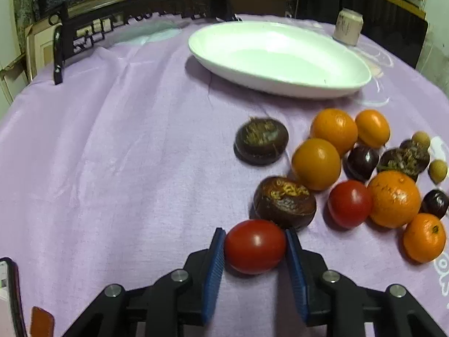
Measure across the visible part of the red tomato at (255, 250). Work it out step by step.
Physical size ≈ 2.9 cm
Edges: (255, 219), (255, 275)
Size in pixels = 275 - 219 = 56 px
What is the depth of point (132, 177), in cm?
15.1
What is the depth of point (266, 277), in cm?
12.1
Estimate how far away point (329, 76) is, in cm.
28.6
